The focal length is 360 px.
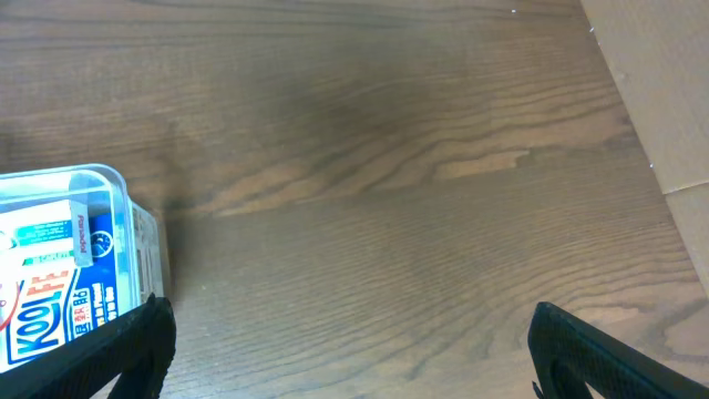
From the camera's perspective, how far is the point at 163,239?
32.6cm

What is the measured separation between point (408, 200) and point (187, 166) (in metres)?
0.221

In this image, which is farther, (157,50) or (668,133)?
(668,133)

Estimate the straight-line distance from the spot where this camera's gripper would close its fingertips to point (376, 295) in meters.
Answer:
0.256

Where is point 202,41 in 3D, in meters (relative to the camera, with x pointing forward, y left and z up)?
(0.382, 0.159, 0.167)

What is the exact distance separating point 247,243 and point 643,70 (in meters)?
0.499

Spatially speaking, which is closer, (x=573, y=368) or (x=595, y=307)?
(x=573, y=368)

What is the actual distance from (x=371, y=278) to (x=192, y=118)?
0.239 m

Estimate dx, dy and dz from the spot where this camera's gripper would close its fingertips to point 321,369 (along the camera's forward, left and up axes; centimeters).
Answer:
(22.3, 2.6, -11.8)

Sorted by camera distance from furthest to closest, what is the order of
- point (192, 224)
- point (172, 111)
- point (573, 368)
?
point (172, 111) > point (192, 224) > point (573, 368)

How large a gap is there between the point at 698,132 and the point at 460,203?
0.275 meters

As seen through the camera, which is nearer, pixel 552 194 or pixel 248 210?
pixel 248 210

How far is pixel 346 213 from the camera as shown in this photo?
359mm

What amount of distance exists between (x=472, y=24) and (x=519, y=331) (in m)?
0.362

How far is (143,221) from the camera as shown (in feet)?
0.952

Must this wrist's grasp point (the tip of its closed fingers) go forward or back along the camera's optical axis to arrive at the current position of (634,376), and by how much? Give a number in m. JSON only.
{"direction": "back", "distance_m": 0.033}

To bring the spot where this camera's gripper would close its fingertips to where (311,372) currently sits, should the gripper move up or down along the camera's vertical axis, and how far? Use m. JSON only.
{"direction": "down", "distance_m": 0.120}

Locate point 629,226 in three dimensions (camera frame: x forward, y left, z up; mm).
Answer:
(407, -319, -33)

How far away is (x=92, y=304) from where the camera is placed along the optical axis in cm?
27.2

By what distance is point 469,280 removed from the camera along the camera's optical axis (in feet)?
1.184

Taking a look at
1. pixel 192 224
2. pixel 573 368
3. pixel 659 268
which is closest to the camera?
pixel 573 368

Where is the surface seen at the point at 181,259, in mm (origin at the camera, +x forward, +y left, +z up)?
(323, 154, -56)

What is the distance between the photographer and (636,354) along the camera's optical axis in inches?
2.63

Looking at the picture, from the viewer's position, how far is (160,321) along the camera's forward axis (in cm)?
8.8

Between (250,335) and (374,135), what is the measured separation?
0.230m

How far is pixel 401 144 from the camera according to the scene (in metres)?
0.388

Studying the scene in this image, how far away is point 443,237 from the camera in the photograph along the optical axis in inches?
14.50
